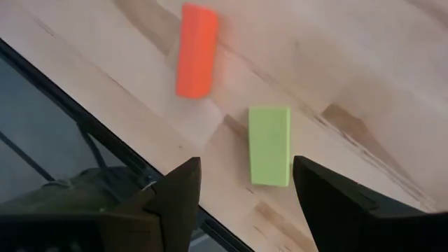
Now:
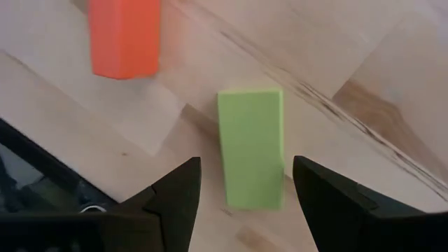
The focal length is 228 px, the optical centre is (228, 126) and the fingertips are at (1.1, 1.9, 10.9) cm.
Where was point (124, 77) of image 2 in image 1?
[194, 97]
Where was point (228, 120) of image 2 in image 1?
[254, 125]
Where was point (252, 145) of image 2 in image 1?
[269, 142]
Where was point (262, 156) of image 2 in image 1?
[275, 150]
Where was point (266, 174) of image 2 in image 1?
[278, 163]
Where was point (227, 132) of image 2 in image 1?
[254, 134]
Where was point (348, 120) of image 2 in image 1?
[332, 127]
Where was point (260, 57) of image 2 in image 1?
[275, 86]
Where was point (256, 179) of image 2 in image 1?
[271, 165]
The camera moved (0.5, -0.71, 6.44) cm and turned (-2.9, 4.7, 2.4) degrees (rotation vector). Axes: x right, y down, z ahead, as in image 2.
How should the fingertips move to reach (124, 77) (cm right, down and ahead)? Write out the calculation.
Match in image 1: (194, 97)
Lens distortion: small
Corrected for the turn = (194, 97) rotated by (2.9, -4.7, -2.4) degrees = (173, 87)
Shift in x = 173 − 124 = 49 px
Pixels from centre = 173 − 228 = -55 px
Depth = (focal length × move right − pixels from centre × move ahead) ÷ shift = (228 × 0.5 − (-55) × 6.44) ÷ 49 = (114 − (-354.2)) ÷ 49 = 468.2 ÷ 49 = 9.6 cm
Right of the camera = (x − centre x) × depth ÷ focal length = (124 − 228) × 9.6 ÷ 228 = -4.4 cm
Down from the camera = (y − centre y) × depth ÷ focal length = (77 − 126) × 9.6 ÷ 228 = -2.1 cm
From the fingertips = (right, down, depth) − fingertips = (-4.4, -2.1, 9.6) − (1.1, 1.9, 10.9) = (-5.5, -4.0, -1.3) cm
Between the fingers? no
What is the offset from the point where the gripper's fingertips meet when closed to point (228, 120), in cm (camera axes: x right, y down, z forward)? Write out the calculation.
Match in image 1: (254, 125)
Lens distortion: small
Corrected for the turn = (254, 125) rotated by (2.9, -4.7, -2.4) degrees = (235, 113)
Shift in x = 235 − 228 = 7 px, too small to triangulate
Depth by eye ≈ 10.5 cm
Right of the camera = (x − centre x) × depth ÷ focal length = (228 − 228) × 10.5 ÷ 228 = 0.0 cm
Down from the camera = (y − centre y) × depth ÷ focal length = (120 − 126) × 10.5 ÷ 228 = -0.3 cm
From the fingertips = (right, down, depth) − fingertips = (0.0, -0.3, 10.5) − (1.1, 1.9, 10.9) = (-1.1, -2.2, -0.4) cm
Between the fingers? no
